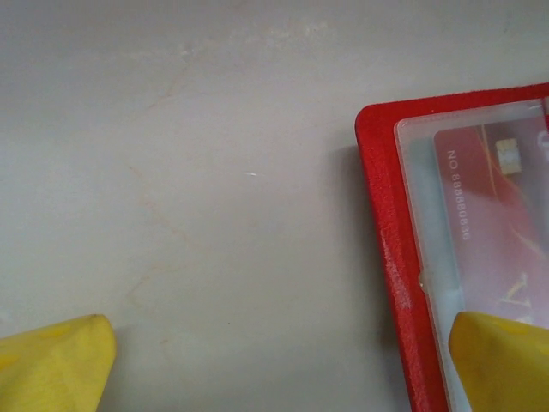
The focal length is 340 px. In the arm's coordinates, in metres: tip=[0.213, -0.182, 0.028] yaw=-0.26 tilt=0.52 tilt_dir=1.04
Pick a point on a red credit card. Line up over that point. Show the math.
Red credit card: pixel (492, 165)
Spot straight below the gripper: (273, 316)
Error right in the image ≈ 0.067 m
Error up in the image ≈ 0.046 m
Image right, in the arm's axes = (cos(yaw), sin(yaw)) = (cos(-0.26), sin(-0.26)) = (0.966, -0.257)
Image up, in the arm's axes = (-sin(yaw), cos(yaw)) = (0.257, 0.966)
Move = error right * image right + error up * image up = 0.067 * (0.966, -0.257) + 0.046 * (0.257, 0.966) = (0.077, 0.027) m
Target = tip + move = (0.213, -0.182) + (0.077, 0.027) = (0.290, -0.155) m
Length of the move = sqrt(0.077^2 + 0.027^2) = 0.082 m
Lined up already (within 0.02 m)? 0.082 >= 0.02, so no
